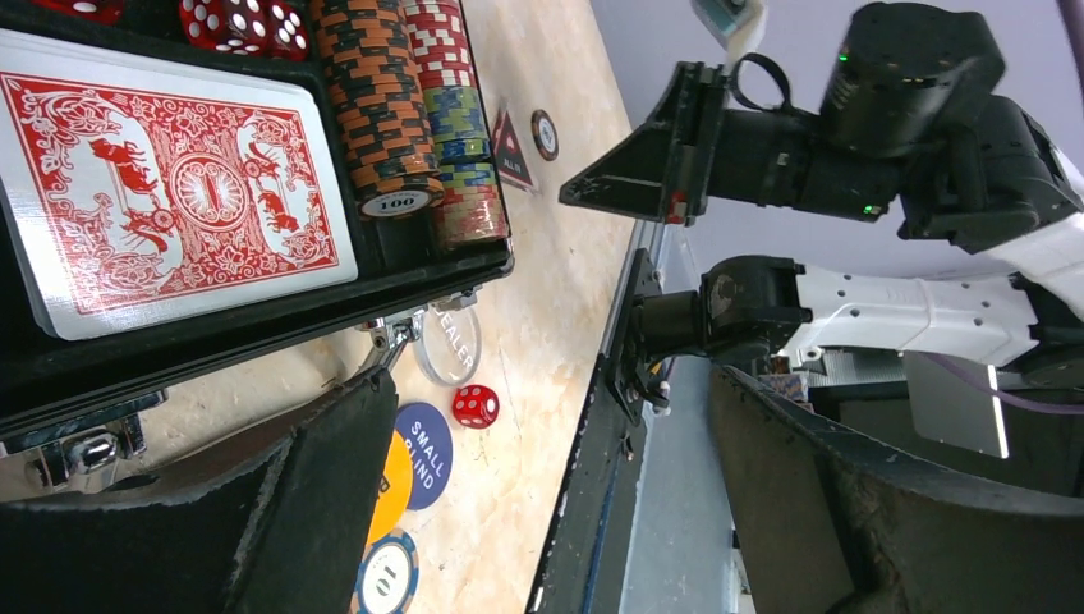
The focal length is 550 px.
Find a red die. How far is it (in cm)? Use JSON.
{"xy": [476, 403], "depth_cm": 28.0}
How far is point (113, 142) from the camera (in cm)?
13.0
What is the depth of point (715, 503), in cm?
74.8
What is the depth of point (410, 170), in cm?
20.7
